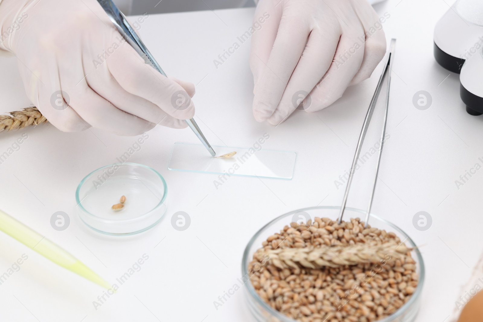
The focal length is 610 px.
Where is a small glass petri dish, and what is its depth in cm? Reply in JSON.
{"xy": [110, 194], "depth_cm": 36.5}
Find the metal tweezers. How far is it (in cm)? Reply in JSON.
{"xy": [364, 131], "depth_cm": 38.2}
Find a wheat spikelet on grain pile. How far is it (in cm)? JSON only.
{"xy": [334, 255], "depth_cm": 29.0}
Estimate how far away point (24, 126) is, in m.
0.400
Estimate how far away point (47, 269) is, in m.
0.331
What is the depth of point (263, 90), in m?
0.397
